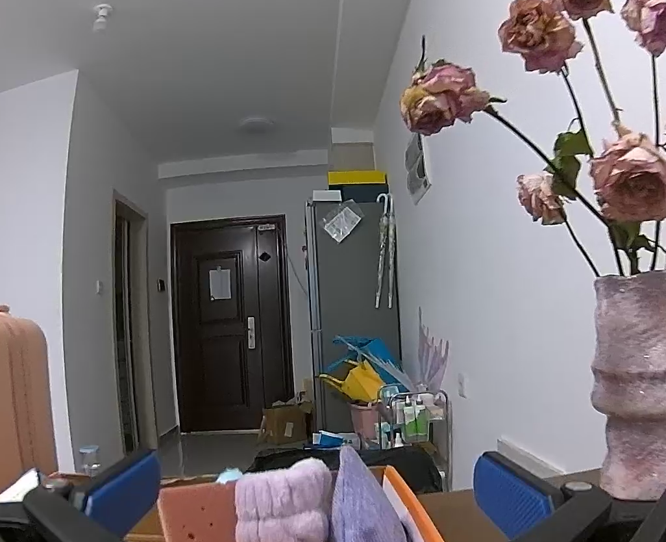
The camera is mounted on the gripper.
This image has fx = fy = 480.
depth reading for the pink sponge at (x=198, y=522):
31 cm.
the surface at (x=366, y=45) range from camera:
265 cm.
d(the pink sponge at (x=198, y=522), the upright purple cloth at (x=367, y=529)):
14 cm.
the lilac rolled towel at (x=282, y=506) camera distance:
25 cm.
